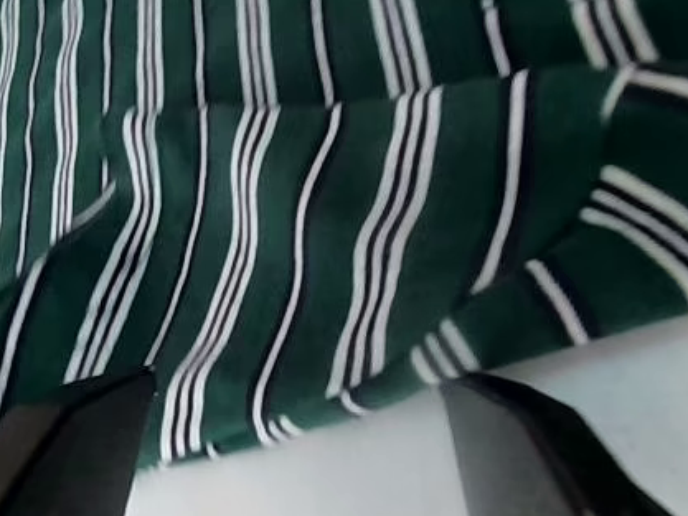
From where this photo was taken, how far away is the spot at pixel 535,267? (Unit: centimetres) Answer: 9.2cm
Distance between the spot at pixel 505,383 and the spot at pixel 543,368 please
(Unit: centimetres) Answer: 1.8cm
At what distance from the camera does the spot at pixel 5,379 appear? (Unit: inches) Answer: 4.6in
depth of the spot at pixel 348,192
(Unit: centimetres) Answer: 11.3cm
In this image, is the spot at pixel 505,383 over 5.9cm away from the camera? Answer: yes
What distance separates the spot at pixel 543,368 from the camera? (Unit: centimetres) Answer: 9.6cm
